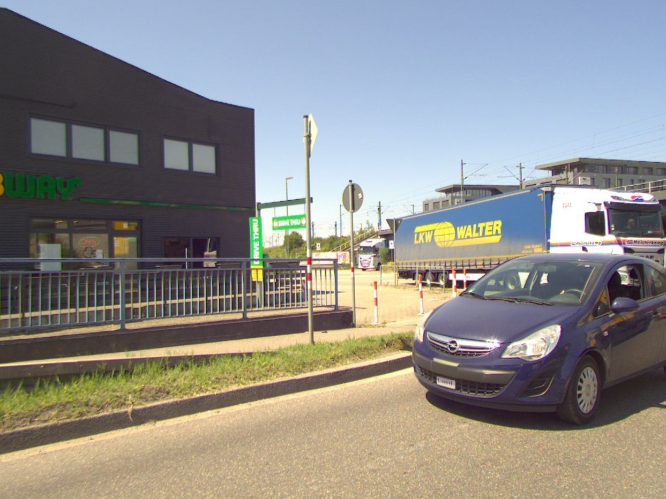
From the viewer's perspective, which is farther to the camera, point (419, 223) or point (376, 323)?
point (419, 223)

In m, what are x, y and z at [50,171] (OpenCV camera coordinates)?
(-8.40, -2.25, 15.41)

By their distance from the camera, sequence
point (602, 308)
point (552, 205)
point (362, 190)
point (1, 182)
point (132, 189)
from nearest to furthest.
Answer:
point (602, 308) < point (362, 190) < point (1, 182) < point (132, 189) < point (552, 205)

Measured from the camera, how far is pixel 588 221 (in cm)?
1900

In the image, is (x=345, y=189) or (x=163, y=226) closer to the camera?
(x=345, y=189)

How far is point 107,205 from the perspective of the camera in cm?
1673

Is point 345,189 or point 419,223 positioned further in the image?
point 419,223

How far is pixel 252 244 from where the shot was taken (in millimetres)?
17263

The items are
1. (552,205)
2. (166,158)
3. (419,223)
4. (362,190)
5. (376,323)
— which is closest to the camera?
(362,190)

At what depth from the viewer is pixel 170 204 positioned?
18332mm

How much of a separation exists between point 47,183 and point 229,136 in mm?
7217

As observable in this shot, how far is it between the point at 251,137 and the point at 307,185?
49.5 feet

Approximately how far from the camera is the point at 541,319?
4793 millimetres

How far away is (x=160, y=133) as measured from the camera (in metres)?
18.2

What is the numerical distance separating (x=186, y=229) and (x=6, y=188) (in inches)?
234

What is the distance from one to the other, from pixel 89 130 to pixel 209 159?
4.58 m

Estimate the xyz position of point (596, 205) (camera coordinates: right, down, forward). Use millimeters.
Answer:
(8966, -1457, 18659)

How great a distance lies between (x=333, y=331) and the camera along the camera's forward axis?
10065mm

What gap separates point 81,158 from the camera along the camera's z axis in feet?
53.2

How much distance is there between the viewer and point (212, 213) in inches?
777

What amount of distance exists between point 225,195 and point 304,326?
11302mm

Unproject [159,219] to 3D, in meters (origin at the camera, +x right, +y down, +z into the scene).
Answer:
(-6.01, -0.98, 18.12)

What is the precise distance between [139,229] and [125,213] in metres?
0.72
